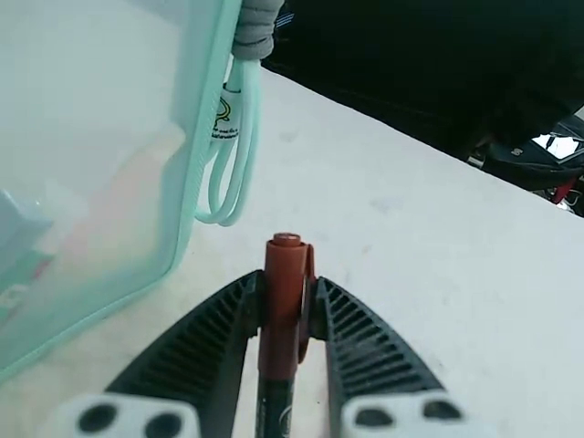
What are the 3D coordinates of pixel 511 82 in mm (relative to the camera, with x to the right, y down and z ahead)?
(325, -211, 639)

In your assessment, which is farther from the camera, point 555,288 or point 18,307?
point 555,288

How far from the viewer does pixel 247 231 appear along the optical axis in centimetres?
31.4

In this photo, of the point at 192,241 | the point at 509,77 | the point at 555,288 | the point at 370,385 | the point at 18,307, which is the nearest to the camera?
the point at 370,385

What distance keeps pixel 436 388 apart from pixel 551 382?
11.13 inches

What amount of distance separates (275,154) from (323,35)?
0.359 metres

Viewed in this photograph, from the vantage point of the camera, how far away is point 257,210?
336mm

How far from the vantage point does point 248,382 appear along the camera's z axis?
225 mm

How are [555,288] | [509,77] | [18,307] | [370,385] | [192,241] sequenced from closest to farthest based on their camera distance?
1. [370,385]
2. [18,307]
3. [192,241]
4. [555,288]
5. [509,77]

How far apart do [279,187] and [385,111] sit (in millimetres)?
429

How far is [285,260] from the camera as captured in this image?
124mm

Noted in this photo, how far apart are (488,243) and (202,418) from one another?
15.15 inches

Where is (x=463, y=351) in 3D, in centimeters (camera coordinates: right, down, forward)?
(11.7, 9.5, 29.8)

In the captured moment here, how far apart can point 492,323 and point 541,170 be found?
0.835m

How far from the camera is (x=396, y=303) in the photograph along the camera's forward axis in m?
0.309

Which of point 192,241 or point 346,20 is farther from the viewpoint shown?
point 346,20

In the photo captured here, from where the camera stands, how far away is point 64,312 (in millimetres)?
225

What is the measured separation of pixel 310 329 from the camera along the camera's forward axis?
12.1 cm

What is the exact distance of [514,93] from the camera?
655 millimetres

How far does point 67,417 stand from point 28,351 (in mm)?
166

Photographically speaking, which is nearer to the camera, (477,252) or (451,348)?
(451,348)

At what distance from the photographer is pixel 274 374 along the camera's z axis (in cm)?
13.1

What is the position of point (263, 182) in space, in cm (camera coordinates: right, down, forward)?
(-3.3, -3.3, 36.5)
